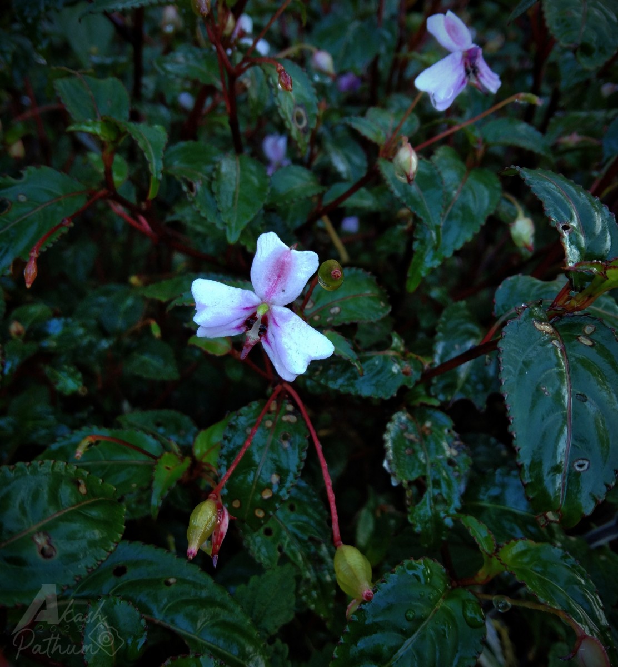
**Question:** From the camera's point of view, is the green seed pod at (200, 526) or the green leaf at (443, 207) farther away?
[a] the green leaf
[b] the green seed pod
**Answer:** [a]

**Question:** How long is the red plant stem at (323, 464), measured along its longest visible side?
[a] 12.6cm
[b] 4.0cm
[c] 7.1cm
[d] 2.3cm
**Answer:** [b]

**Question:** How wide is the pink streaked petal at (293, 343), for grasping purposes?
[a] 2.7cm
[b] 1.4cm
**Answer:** [b]

